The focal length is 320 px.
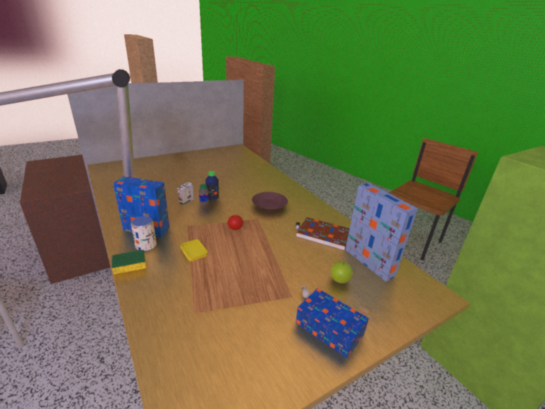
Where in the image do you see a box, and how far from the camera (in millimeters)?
(142, 202), 1186 millimeters

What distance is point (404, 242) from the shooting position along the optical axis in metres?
1.039

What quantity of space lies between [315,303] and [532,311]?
1.059 metres

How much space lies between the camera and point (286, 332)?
895 millimetres

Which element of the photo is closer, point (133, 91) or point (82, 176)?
point (133, 91)

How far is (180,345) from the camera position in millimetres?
841

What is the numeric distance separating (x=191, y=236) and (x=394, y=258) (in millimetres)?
760

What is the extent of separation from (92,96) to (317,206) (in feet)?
4.310

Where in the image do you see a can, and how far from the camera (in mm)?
(144, 233), 1131 mm

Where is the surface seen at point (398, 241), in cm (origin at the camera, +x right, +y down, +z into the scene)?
(40.4, 11.9, 101.6)

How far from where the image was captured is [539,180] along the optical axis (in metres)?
1.208

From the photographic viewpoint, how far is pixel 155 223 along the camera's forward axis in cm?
121.9

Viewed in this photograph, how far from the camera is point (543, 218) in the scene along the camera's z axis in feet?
4.006

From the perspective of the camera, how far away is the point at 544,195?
120.4cm

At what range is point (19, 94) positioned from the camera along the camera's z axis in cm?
108.2

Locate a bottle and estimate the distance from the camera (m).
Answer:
(204,194), 1.464 m

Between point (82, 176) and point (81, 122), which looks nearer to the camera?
point (81, 122)

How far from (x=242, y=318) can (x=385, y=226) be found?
1.777ft

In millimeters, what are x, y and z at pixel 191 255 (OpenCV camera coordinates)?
(-293, 187, 1154)

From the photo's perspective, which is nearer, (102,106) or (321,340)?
(321,340)
